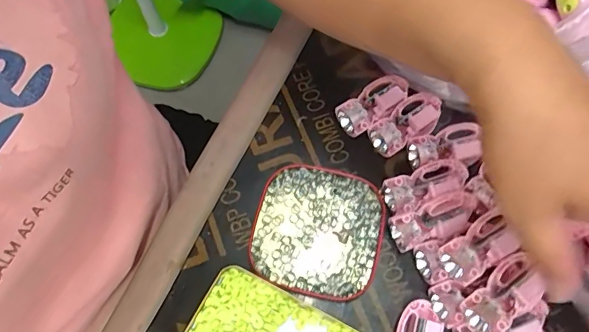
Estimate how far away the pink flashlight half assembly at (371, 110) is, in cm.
37.7
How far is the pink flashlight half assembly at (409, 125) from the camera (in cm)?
37.4
